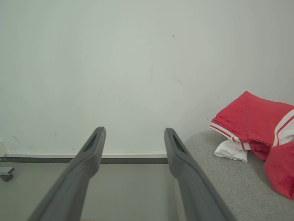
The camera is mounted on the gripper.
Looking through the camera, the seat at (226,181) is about 27.4 centimeters away.
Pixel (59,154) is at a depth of 79.6 centimeters.
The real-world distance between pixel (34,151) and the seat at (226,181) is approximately 96.5 centimeters.
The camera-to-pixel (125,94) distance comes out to 64.9 centimeters.
